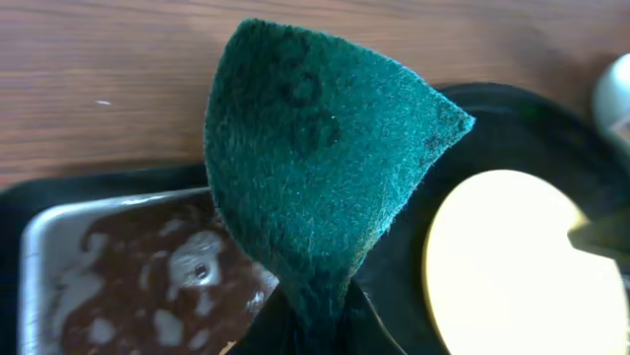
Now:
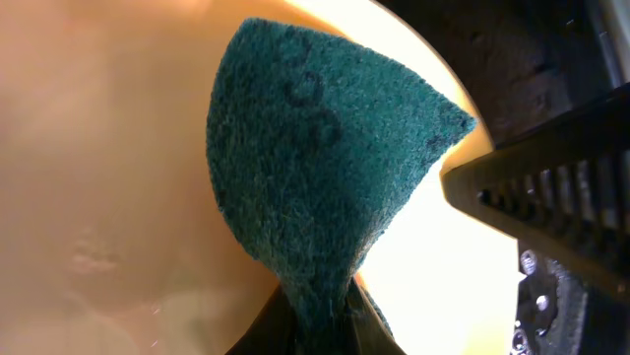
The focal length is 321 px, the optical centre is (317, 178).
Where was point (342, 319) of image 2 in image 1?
on the gripper
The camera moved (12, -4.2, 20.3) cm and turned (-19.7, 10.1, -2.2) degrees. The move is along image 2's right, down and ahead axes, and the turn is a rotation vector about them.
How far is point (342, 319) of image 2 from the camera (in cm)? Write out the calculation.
Match in image 1: it moves with the camera, so can't triangulate
Depth ≈ 7.1 cm
